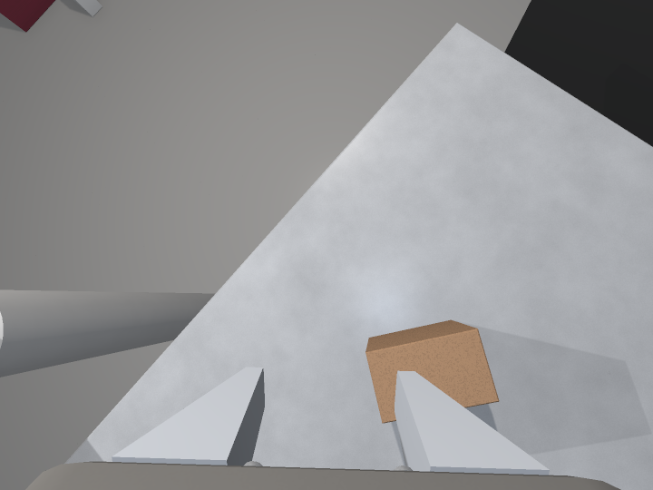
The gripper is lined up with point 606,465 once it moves two hundred three millimetres to the right and one hundred thirty-eight millimetres down.
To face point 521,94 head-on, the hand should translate one hundred sixty-five millimetres to the right and one hundred thirty-three millimetres up.
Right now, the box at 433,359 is one hundred one millimetres from the gripper tips.
